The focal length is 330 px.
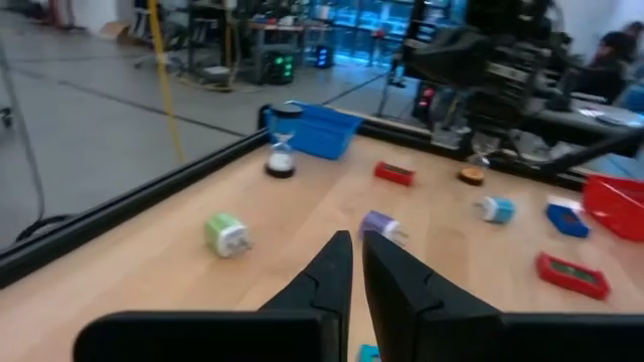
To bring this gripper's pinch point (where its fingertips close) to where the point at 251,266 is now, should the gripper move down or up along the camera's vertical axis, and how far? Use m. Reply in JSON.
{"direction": "down", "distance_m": 0.059}

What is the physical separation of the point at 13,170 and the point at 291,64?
10.420ft

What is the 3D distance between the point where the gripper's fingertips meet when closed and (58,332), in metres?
0.237

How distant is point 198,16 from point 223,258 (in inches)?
172.63

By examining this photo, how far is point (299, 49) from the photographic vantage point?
4.534m

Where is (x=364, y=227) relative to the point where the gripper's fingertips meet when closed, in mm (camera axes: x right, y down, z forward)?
(34, 29, 253)

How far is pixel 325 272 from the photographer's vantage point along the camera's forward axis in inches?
2.93

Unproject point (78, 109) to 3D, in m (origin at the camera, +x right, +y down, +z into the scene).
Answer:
(-2.110, -0.650, 2.770)

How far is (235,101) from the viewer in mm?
3630

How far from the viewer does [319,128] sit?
544mm

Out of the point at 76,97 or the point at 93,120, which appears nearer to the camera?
the point at 93,120

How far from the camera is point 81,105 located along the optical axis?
2849mm

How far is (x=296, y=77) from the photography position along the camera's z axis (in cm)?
498.7

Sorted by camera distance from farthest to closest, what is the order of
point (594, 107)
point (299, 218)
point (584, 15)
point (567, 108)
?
1. point (584, 15)
2. point (594, 107)
3. point (567, 108)
4. point (299, 218)

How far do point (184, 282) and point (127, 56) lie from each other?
560.6cm

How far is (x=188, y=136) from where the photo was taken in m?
2.580

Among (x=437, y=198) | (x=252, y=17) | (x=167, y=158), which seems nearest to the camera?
(x=437, y=198)

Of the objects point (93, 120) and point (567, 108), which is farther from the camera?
point (93, 120)

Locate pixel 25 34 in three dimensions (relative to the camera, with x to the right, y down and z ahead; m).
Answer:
(-4.573, -2.297, 4.948)

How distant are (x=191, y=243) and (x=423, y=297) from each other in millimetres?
304

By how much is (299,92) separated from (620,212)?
4173mm

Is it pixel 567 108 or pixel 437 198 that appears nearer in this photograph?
pixel 437 198

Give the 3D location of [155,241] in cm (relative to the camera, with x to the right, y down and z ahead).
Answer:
(-16.5, 5.6, 31.7)

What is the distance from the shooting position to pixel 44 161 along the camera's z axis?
1.953 metres

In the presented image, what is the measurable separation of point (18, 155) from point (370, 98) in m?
3.374

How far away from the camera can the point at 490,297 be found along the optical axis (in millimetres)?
319

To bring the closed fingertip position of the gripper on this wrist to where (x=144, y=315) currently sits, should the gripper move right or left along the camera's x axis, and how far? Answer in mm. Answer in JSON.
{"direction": "left", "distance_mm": 30}
